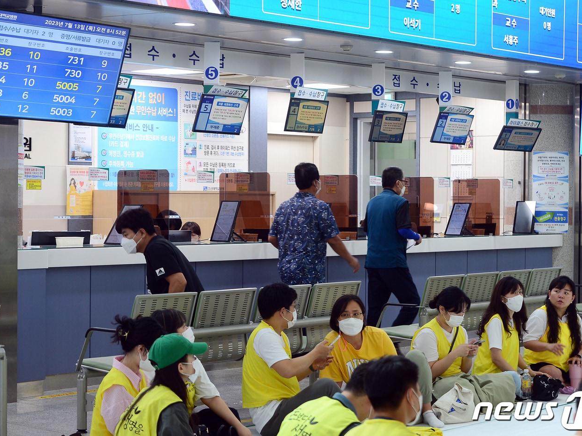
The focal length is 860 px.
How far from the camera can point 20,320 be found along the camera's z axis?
591cm

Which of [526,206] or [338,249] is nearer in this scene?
[338,249]

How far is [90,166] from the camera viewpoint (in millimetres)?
10196

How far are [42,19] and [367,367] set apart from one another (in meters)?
3.97

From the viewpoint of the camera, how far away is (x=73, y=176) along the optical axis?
32.7ft

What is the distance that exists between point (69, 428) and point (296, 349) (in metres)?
1.52

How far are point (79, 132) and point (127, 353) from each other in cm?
708

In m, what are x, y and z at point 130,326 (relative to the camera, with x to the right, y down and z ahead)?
(-0.66, 0.44, 3.51)

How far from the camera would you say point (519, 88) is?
402 inches

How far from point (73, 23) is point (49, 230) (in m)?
3.30

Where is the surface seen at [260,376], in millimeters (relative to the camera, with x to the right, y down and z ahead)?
(-151, 778, 4210)

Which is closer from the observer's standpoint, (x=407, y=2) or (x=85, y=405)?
(x=85, y=405)

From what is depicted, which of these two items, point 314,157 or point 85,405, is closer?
point 85,405

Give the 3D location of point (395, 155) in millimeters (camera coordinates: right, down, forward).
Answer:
(1617, -961, 13298)

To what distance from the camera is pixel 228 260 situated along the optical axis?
7.00m

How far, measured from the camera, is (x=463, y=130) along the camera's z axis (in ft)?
32.7

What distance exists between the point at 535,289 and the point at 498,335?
2.51 meters

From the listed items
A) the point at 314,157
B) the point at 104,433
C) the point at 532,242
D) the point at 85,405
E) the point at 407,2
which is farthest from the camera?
the point at 314,157

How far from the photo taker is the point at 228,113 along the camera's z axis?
27.0 feet

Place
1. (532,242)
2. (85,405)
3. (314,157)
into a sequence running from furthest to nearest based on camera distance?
(314,157)
(532,242)
(85,405)

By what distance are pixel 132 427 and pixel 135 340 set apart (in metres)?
0.51

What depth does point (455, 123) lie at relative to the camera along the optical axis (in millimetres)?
9831

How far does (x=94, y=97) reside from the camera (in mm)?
6077
